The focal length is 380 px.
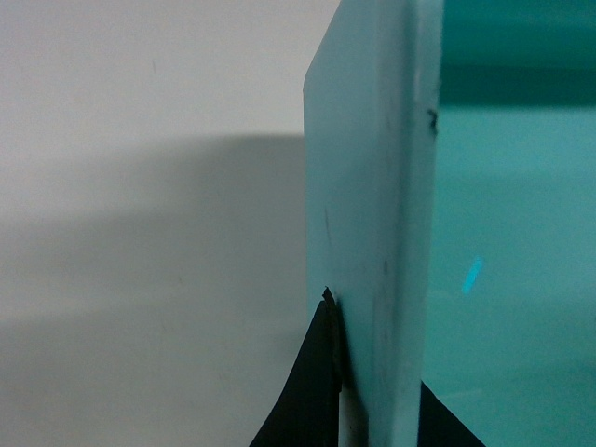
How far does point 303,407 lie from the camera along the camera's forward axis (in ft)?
0.214

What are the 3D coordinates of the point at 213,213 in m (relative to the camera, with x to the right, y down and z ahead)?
(-0.051, -0.011, 0.207)

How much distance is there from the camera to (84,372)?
0.671 ft

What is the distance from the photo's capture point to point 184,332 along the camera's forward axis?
21.0cm

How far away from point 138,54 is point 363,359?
0.637ft

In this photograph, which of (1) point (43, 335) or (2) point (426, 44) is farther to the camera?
(1) point (43, 335)

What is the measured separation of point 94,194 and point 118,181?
0.56 inches

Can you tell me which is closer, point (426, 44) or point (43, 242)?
point (426, 44)

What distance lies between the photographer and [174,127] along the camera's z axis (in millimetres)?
201

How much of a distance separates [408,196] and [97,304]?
0.202 meters

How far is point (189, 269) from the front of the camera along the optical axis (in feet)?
0.682

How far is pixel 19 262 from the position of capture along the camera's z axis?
195mm

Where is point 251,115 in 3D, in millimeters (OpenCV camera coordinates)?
(-30, -64, 205)

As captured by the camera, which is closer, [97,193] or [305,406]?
[305,406]

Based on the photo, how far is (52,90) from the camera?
19.0 cm

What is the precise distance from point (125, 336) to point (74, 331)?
0.085ft

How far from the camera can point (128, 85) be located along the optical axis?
0.643 feet
